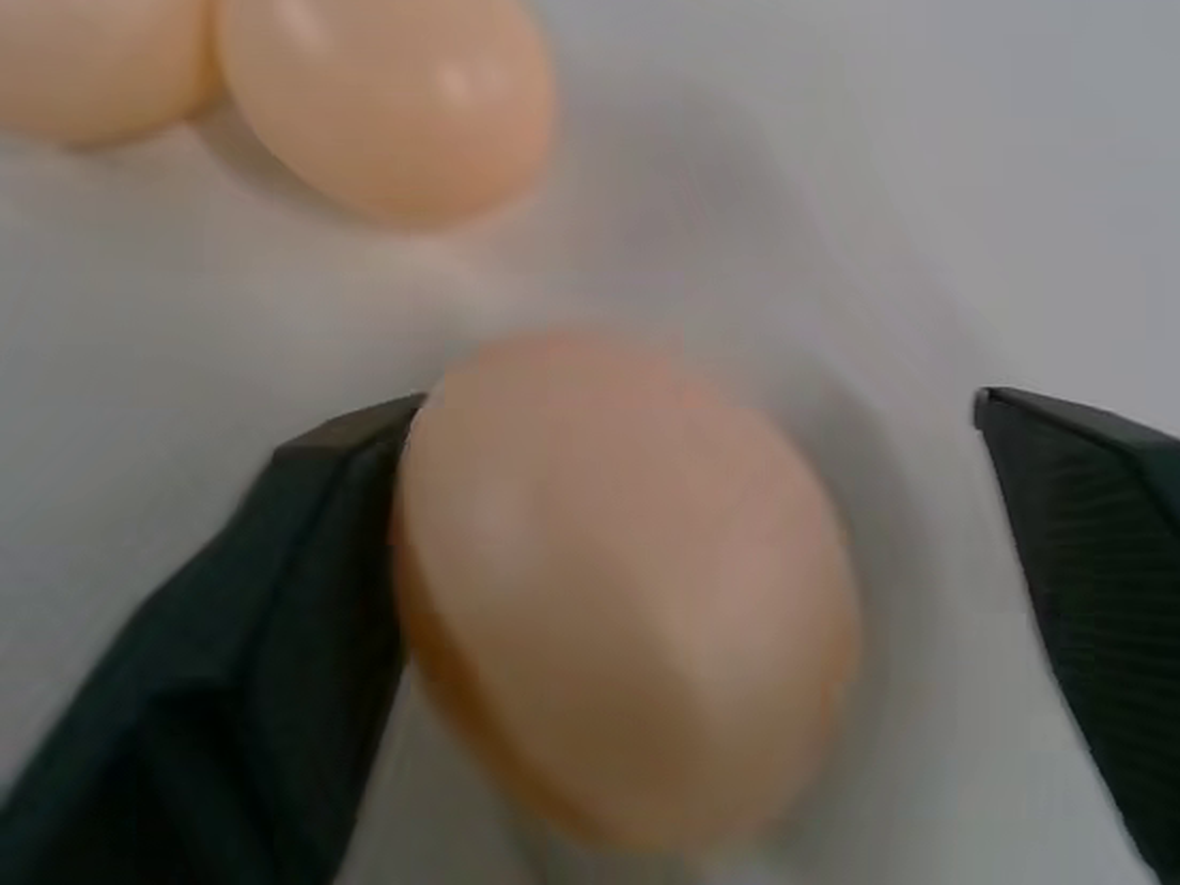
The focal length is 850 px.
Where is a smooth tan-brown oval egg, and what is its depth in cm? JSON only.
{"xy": [629, 608], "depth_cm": 6.8}
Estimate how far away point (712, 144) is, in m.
0.133
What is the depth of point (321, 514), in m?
0.067
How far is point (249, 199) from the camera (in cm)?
11.5
